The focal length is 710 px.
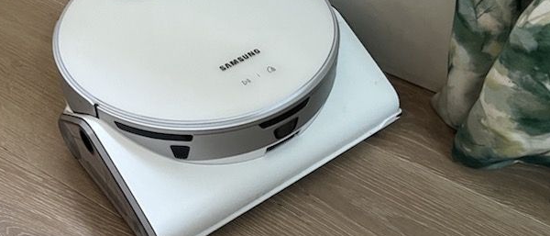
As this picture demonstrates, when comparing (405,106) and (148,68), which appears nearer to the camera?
(148,68)

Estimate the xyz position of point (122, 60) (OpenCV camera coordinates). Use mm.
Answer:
(-180, -68, 825)

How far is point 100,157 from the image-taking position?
820 millimetres

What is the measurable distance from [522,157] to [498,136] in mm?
64

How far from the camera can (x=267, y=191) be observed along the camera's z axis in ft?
2.86

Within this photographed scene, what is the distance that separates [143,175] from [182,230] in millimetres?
78

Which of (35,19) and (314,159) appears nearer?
(314,159)

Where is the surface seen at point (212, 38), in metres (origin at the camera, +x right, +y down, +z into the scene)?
(-0.08, -0.10, 0.86)

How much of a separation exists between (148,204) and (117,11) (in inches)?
9.8

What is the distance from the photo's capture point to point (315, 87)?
0.82 m

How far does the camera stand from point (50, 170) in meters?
0.93

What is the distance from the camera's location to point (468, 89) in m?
0.89

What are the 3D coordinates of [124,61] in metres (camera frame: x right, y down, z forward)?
(-0.18, -0.07, 0.82)

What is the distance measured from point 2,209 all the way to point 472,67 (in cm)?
61

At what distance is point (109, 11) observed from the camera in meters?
0.88

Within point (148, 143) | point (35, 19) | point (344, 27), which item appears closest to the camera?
point (148, 143)

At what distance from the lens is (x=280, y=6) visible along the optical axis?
2.93ft

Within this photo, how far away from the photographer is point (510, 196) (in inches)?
36.0

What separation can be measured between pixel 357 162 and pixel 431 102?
0.16 meters

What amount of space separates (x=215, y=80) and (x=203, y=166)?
0.10 metres

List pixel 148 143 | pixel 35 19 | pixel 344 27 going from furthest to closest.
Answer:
pixel 35 19, pixel 344 27, pixel 148 143

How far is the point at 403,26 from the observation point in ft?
3.29
